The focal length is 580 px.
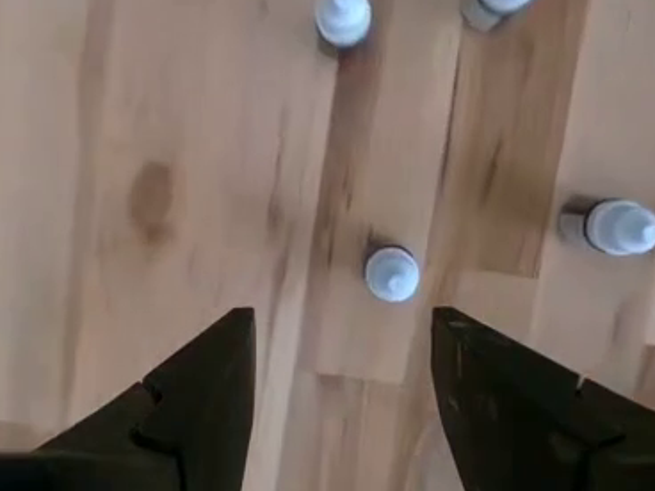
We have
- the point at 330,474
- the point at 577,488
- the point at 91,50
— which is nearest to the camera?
the point at 577,488

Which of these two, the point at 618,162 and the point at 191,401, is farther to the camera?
the point at 618,162

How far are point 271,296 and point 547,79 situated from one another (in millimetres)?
135

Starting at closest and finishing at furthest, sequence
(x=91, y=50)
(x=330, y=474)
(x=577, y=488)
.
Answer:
(x=577, y=488), (x=91, y=50), (x=330, y=474)

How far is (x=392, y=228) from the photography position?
0.23 metres

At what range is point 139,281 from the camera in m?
0.23

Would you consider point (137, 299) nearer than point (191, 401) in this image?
No

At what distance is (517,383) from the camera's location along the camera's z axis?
7.5 cm

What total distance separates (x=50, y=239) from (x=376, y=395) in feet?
0.49

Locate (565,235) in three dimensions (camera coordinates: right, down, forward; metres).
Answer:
(0.091, -0.004, 0.227)

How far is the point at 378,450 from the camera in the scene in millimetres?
242

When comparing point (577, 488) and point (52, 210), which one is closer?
point (577, 488)

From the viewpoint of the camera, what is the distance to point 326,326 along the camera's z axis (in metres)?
0.23

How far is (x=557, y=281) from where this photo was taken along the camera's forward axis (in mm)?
230

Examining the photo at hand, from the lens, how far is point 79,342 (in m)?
0.24

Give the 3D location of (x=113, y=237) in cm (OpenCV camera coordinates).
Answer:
(-8.7, -0.3, 23.0)

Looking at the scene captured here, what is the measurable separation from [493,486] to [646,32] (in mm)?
201

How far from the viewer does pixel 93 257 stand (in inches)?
9.20

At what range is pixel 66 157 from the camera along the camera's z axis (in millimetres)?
226

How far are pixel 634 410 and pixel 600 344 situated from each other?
17.9 centimetres

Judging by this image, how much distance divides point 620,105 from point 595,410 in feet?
0.61

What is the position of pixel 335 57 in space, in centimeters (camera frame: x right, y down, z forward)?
(0.3, -7.2, 22.0)

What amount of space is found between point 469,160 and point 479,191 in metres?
0.01
